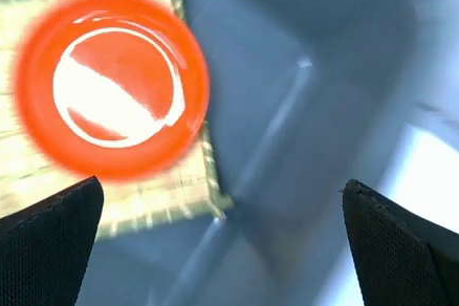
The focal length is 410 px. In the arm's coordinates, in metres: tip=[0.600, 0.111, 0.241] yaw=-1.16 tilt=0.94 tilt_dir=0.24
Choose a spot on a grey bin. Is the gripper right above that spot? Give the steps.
Grey bin: pixel (313, 16)
Going straight down, the gripper lands at: (180, 167)
Gap right in the picture ≈ 0.106 m
Gap up in the picture ≈ 0.125 m
Picture right, in the arm's axes = (cos(yaw), sin(yaw)) = (cos(-1.16), sin(-1.16)) = (0.399, -0.917)
Picture up, in the arm's axes = (-sin(yaw), cos(yaw)) = (0.917, 0.399)
Move = gap right · picture right + gap up · picture up = 0.106 · (0.399, -0.917) + 0.125 · (0.917, 0.399) = (0.157, -0.047) m
New position = tip + move = (0.600, 0.111) + (0.157, -0.047) = (0.757, 0.064) m
Distance to move = √(0.157² + (-0.047)²) = 0.164 m
Lined up (within 0.02 m)? 0.164 ≥ 0.02, so no
